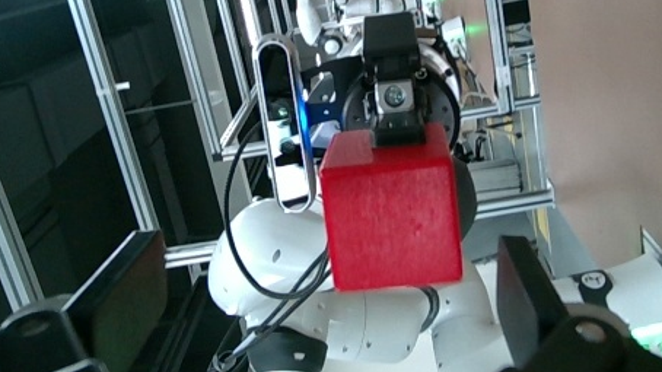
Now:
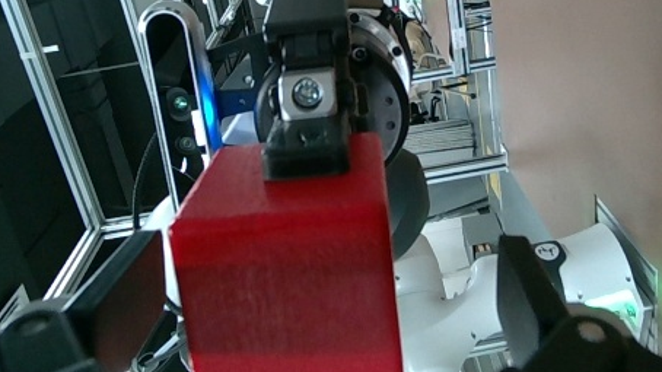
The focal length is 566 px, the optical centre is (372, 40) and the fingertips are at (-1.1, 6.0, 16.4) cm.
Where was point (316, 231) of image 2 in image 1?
[408, 173]
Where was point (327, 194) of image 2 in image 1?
[413, 154]
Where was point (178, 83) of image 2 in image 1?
[282, 95]
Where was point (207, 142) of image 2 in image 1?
[302, 142]
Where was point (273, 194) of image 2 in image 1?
[378, 155]
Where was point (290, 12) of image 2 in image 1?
[380, 41]
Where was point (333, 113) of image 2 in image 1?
[412, 109]
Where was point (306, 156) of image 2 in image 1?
[399, 132]
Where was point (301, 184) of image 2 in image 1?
[395, 149]
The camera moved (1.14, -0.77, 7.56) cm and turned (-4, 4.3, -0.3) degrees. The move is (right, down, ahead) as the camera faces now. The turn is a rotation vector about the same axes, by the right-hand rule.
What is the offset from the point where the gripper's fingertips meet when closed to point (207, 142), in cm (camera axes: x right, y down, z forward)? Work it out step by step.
Match in image 1: (302, 142)
Lens distortion: small
Without the rotation = (302, 142) rotated by (4, -4.3, 0.3) degrees = (259, 102)
Parallax in x = 259 - 207 = 52 px
Pixels from centre = 259 - 372 = -113 px
Depth = (focal length * move right - pixels from centre * move ahead) / parallax = (566 * 1.14 - (-113) * 7.56) / 52 = (645.24 - (-854.28)) / 52 = 1499.52 / 52 = 28.8 cm
Right of the camera = (x - centre x) * depth / focal length = (207 - 372) * 28.8 / 566 = -8.4 cm
Down from the camera = (y - centre y) * depth / focal length = (142 - 40) * 28.8 / 566 = 5.2 cm
From the fingertips = (right, down, depth) - fingertips = (-8.4, 5.2, 28.8) - (-1.1, 6.0, 16.4) = (-7.3, -0.8, 12.4) cm
Between the fingers? no
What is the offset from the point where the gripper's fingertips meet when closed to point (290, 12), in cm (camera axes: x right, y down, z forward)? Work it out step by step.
Match in image 1: (380, 41)
Lens distortion: small
Without the rotation = (380, 41) rotated by (4, -4.3, 0.3) degrees = (338, 1)
Parallax in x = 338 - 290 = 48 px
Pixels from centre = 338 - 372 = -34 px
Depth = (focal length * move right - pixels from centre * move ahead) / parallax = (566 * 1.14 - (-34) * 7.56) / 48 = (645.24 - (-257.04)) / 48 = 902.28 / 48 = 18.8 cm
Right of the camera = (x - centre x) * depth / focal length = (290 - 372) * 18.8 / 566 = -2.7 cm
Down from the camera = (y - centre y) * depth / focal length = (12 - 40) * 18.8 / 566 = -0.9 cm
From the fingertips = (right, down, depth) - fingertips = (-2.7, -0.9, 18.8) - (-1.1, 6.0, 16.4) = (-1.6, -6.9, 2.4) cm
Between the fingers? no
